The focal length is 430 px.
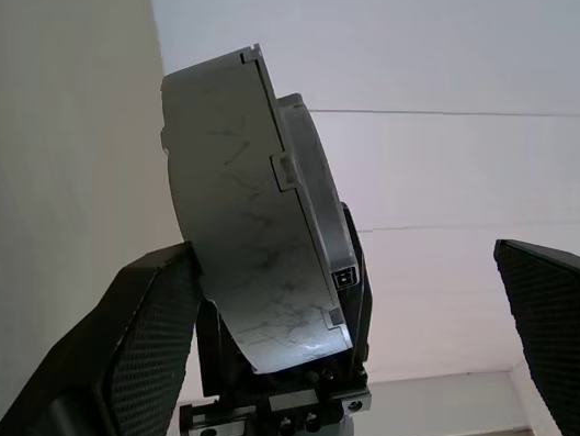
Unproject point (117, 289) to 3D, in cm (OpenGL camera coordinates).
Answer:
(-2.9, -1.2, -7.2)

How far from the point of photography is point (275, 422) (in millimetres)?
166

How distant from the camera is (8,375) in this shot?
0.652 ft

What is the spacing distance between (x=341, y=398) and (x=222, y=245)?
102 mm

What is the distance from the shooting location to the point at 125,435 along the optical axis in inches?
2.47

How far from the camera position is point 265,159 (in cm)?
9.2

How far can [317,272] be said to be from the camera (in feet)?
0.313

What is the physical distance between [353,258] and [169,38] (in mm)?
633

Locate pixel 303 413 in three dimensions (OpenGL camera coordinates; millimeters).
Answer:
(5, -77, -167)

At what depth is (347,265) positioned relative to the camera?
10.8cm

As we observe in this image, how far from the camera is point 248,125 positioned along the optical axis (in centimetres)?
9.5

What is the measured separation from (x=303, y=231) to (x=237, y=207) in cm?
1.5

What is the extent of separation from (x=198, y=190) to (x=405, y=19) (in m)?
0.624

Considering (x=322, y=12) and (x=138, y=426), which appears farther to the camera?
(x=322, y=12)

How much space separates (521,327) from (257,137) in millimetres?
71

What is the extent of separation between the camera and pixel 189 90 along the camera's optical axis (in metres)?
0.101

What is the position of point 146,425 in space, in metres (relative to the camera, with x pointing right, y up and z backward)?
(-0.023, -0.033, -0.068)

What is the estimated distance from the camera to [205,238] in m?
0.094

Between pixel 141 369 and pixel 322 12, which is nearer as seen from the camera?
pixel 141 369

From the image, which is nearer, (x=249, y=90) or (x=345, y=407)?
(x=249, y=90)

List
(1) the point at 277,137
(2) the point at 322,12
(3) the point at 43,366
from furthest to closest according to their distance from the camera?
(2) the point at 322,12
(1) the point at 277,137
(3) the point at 43,366

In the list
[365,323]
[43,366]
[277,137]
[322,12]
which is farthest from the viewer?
[322,12]
